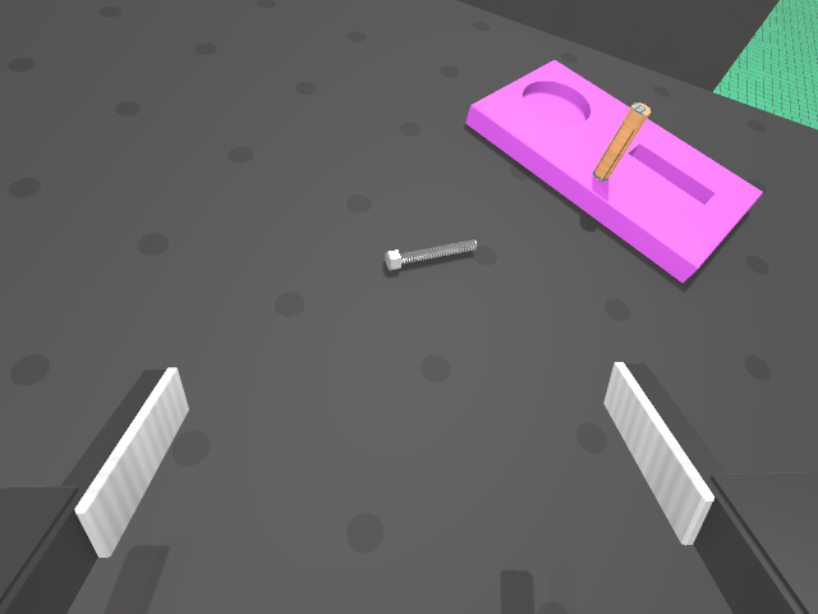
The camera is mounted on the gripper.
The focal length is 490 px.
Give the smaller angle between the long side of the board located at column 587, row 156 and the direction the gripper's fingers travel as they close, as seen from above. 46°
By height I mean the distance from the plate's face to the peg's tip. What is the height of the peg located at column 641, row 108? 3.1 cm
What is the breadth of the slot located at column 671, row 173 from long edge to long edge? 1.1 cm
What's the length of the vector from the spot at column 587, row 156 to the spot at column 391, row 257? 10.0 cm
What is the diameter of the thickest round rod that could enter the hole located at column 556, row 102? 3.2 cm
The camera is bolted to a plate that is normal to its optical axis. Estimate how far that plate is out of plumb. 57°
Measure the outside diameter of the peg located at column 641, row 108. 0.7 cm
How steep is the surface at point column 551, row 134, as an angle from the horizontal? 0°
